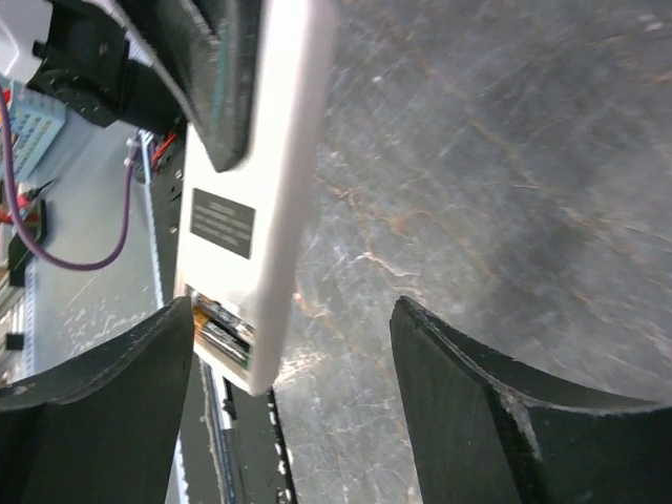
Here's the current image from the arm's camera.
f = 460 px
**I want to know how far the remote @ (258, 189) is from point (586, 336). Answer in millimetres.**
166mm

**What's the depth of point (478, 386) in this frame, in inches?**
3.2in

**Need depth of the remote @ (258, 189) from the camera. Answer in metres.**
0.137m

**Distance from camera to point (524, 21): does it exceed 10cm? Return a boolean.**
true

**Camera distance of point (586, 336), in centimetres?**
21.4cm

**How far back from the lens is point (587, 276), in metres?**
0.218m

